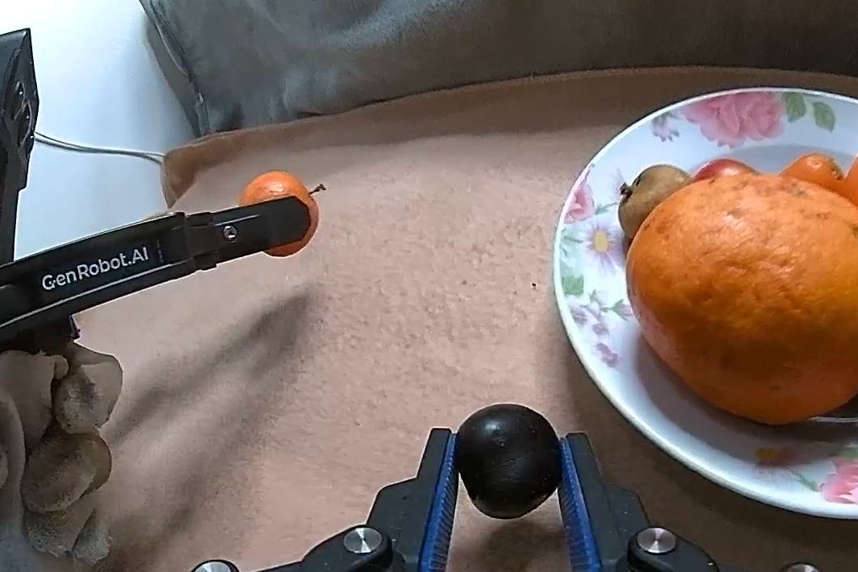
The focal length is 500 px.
Tell me the distance from the camera to the dark plum near (508,471). Use centimeters. Round it.
10
What depth does the camera see the flowered plate near (781,466) at? Use centimeters. Round it.
10
Would a ruler show the dark plum near (508,471) as wider than 5 cm?
no
